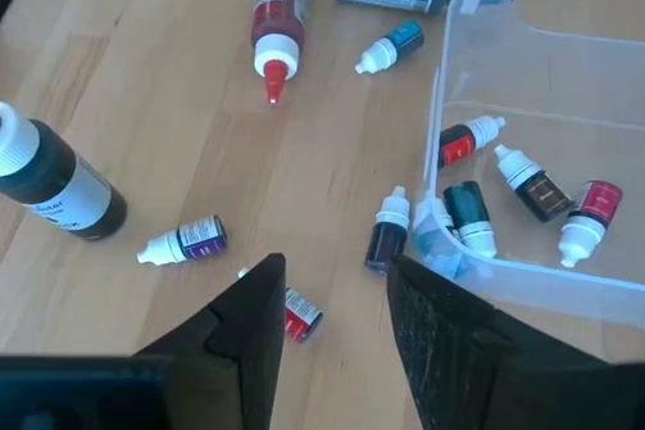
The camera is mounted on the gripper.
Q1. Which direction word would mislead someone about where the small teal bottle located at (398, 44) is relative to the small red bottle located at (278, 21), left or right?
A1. Left.

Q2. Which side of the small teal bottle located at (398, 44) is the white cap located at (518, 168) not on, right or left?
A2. Left.

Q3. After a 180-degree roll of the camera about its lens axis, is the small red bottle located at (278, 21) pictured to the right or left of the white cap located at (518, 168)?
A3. Right.

